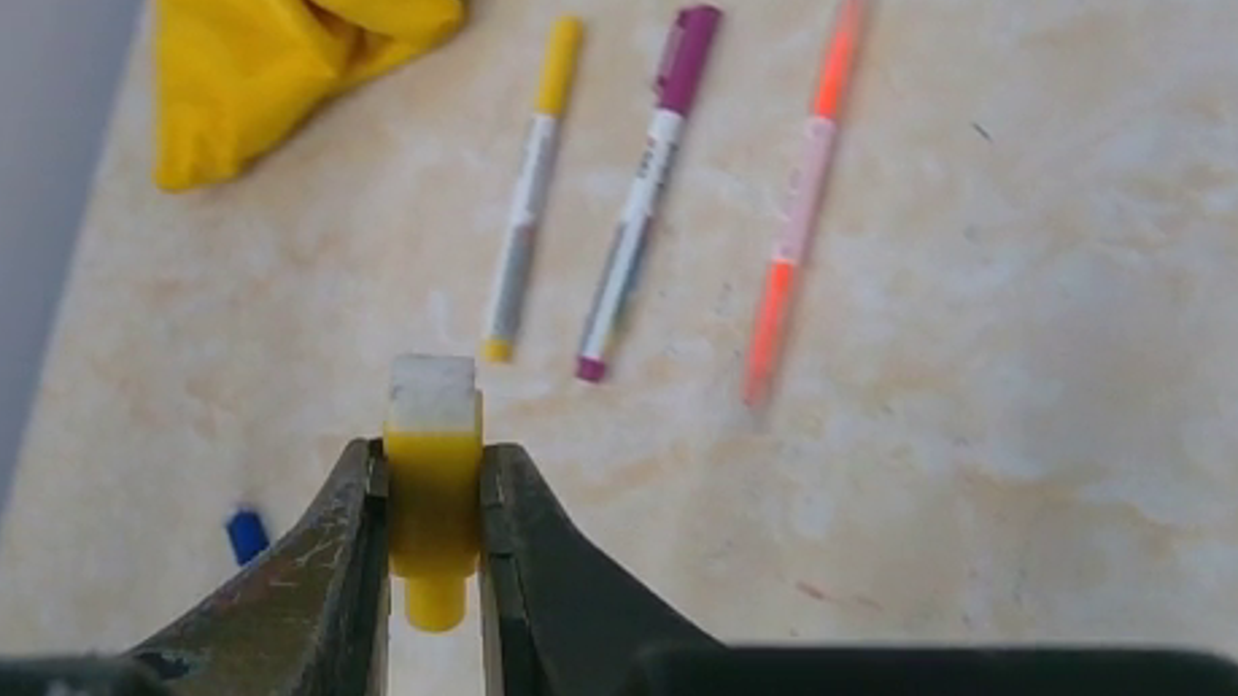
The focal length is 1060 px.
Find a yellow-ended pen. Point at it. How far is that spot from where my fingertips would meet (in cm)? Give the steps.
Where the fingertips would meet: pixel (447, 487), depth ≈ 14.9 cm
Yellow-ended pen: pixel (567, 36), depth ≈ 42.1 cm
Ahead = object depth - fingertip depth = 42.1 - 14.9 = 27.2 cm
Right of the fingertips ≈ 4.1 cm
Down from the fingertips ≈ -14.2 cm
Straight-line distance = √(ahead² + right² + down²) = √(27.2² + 4.1² + (-14.2)²) = 31.0 cm
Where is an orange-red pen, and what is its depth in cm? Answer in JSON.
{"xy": [842, 49], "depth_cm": 33.6}
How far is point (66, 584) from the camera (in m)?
0.594
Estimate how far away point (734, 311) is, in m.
0.343
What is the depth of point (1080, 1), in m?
0.293
